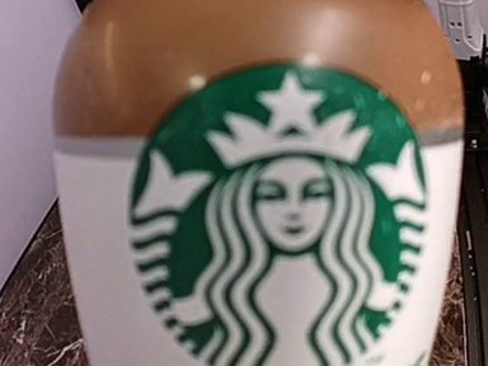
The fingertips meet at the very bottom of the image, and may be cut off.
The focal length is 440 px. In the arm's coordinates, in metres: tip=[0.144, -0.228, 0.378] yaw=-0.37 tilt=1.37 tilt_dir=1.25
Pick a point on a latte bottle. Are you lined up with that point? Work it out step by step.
Latte bottle: at (258, 107)
Going straight down, the gripper lands at: (263, 359)
Error right in the image ≈ 0.017 m
Error up in the image ≈ -0.003 m
Image right, in the arm's axes = (cos(yaw), sin(yaw)) = (cos(-0.37), sin(-0.37)) = (0.932, -0.362)
Image up, in the arm's axes = (-sin(yaw), cos(yaw)) = (0.362, 0.932)
Move = error right × image right + error up × image up = 0.017 × (0.932, -0.362) + (-0.003) × (0.362, 0.932) = (0.015, -0.009) m
New position = tip + move = (0.144, -0.228) + (0.015, -0.009) = (0.159, -0.237) m
Length of the move = √(0.015² + (-0.009)²) = 0.017 m
Lined up (within 0.02 m)? 0.017 < 0.02, so yes
